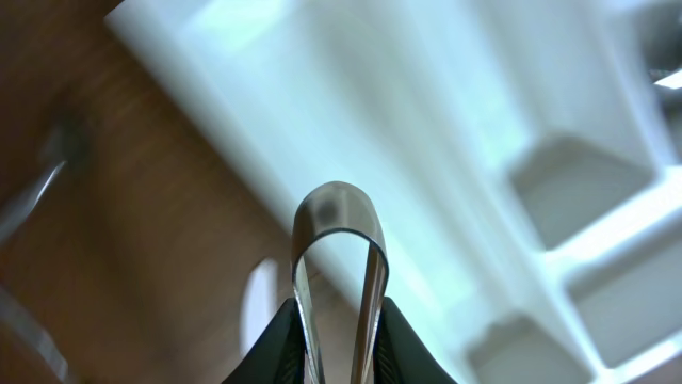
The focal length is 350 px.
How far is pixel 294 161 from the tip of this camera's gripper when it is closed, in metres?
0.131

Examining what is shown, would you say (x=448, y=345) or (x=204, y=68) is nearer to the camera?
(x=204, y=68)

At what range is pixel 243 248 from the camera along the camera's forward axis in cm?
22.6

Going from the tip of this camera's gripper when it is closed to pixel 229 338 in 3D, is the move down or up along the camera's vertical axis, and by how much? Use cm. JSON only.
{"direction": "down", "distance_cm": 6.9}

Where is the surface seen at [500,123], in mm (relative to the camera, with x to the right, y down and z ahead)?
(99, -43, 215)

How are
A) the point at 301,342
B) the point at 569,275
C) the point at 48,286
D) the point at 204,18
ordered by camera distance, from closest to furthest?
the point at 301,342 < the point at 204,18 < the point at 48,286 < the point at 569,275

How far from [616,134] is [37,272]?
37.4 cm

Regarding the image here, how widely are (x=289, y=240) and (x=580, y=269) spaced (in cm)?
21.1

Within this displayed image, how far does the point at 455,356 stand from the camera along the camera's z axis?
264 mm

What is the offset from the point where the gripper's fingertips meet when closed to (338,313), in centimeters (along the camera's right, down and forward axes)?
(-0.2, 5.2, 15.1)

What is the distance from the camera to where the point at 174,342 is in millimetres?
241

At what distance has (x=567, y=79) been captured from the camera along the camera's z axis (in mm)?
206

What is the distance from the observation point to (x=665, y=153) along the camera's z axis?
191 millimetres

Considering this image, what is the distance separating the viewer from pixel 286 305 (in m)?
0.086

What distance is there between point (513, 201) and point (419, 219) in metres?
0.063

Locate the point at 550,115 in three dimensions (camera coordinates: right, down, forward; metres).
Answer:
(0.130, -0.048, 0.216)

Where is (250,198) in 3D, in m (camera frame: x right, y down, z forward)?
(-0.058, 0.004, 0.218)

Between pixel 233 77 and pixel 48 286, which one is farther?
pixel 48 286

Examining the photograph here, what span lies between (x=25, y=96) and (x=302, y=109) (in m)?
0.154

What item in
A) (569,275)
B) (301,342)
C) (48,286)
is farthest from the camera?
(569,275)

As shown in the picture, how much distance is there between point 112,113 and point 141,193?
49 mm

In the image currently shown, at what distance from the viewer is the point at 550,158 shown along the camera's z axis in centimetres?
22.4

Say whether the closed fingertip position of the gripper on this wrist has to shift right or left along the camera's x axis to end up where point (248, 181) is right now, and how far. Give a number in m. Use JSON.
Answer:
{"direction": "left", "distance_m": 0.057}

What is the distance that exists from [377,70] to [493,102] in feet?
0.246

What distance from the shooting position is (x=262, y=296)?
237mm

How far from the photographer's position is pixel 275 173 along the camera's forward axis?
0.213 metres

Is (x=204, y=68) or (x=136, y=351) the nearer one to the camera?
(x=204, y=68)
